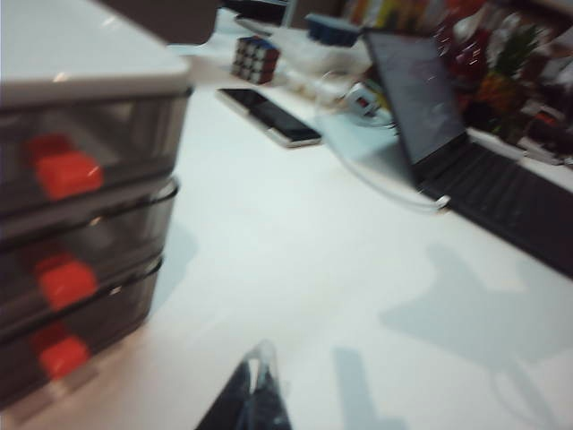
To point right at the drawer at <64, 151>, I need to shift 7.7 cm left and 2.6 cm up.
